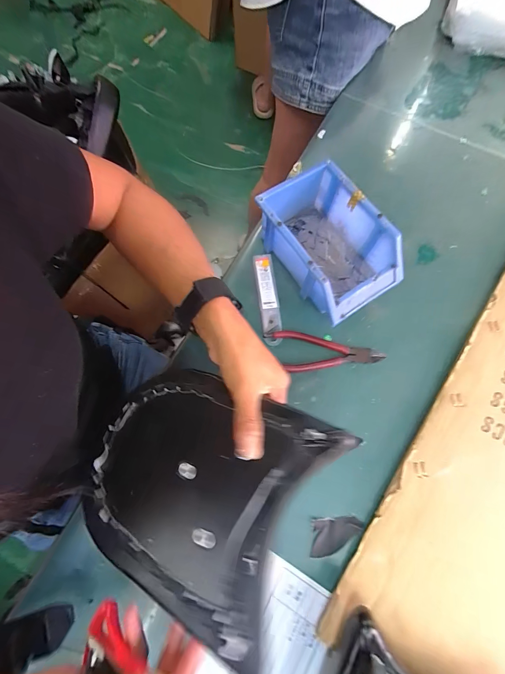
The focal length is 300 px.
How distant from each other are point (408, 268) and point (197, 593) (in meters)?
0.450

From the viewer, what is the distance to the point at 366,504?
34.4 cm

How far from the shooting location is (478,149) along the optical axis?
51.0cm

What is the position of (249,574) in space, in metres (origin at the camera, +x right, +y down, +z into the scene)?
(-0.002, 0.172, 0.220)

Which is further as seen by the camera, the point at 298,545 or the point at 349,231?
the point at 349,231

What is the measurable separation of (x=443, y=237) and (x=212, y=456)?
0.446m

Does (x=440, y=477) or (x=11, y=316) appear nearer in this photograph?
(x=11, y=316)

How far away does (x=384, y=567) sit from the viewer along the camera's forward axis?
321 mm

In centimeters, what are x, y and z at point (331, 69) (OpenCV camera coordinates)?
(13.5, -45.3, 51.6)

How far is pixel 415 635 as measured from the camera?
30.1 centimetres

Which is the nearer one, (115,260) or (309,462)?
(309,462)

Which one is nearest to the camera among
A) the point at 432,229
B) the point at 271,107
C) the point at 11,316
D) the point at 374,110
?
the point at 11,316

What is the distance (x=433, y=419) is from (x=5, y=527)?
417 mm

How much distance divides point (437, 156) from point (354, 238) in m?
0.235

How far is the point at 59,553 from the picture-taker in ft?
1.095

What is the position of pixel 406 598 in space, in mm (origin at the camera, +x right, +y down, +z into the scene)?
(157, 267, 311)

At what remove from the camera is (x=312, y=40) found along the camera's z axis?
497 mm

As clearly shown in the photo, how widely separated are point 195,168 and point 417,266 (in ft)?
4.221

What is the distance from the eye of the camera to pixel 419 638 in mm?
300

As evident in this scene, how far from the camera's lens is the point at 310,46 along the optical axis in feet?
1.649

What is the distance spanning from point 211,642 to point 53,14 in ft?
8.902

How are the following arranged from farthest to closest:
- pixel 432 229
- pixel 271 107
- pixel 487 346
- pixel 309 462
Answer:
pixel 271 107 → pixel 432 229 → pixel 487 346 → pixel 309 462

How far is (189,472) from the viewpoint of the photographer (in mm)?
267
